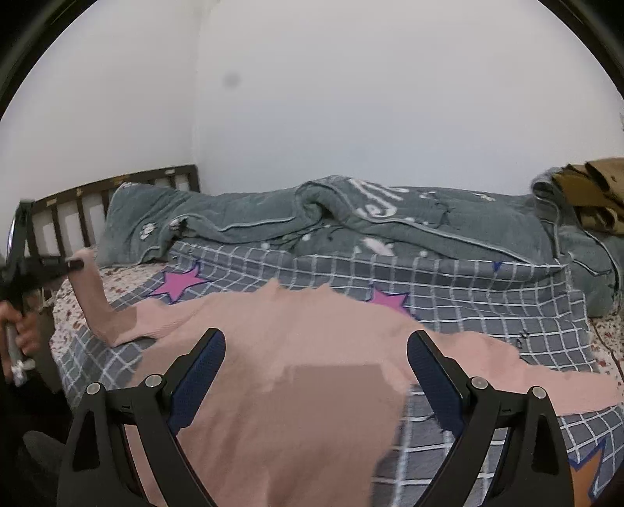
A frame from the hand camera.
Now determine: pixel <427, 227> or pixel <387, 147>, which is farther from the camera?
pixel <387, 147>
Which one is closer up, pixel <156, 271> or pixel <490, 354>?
pixel <490, 354>
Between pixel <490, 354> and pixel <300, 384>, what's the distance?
239 mm
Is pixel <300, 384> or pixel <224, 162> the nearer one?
pixel <300, 384>
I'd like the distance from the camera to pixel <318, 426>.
193 mm
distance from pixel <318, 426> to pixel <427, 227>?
434 mm
